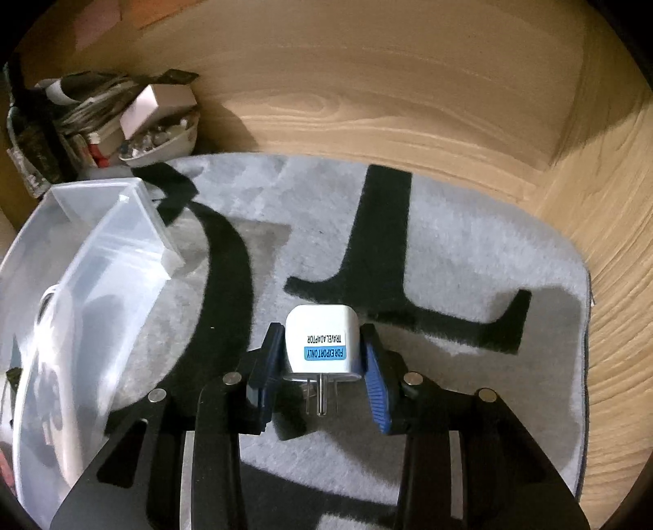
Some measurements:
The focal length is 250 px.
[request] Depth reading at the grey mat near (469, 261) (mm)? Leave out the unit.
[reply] 160
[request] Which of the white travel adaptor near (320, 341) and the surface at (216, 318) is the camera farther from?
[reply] surface at (216, 318)
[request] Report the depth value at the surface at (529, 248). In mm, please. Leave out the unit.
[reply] 152
